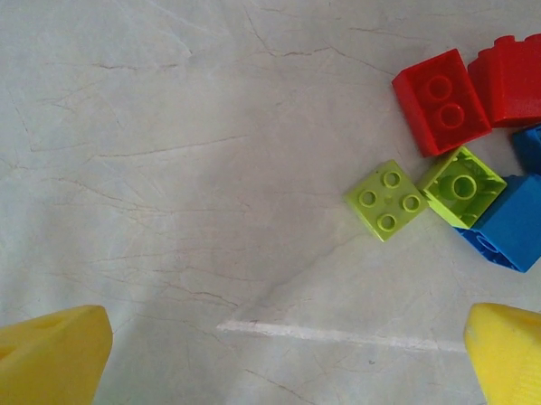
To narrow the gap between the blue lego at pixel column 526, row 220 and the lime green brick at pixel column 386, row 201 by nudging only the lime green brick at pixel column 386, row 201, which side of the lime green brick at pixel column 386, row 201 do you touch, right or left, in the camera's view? left
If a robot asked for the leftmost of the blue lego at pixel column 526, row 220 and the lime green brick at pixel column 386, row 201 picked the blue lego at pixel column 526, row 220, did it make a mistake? yes
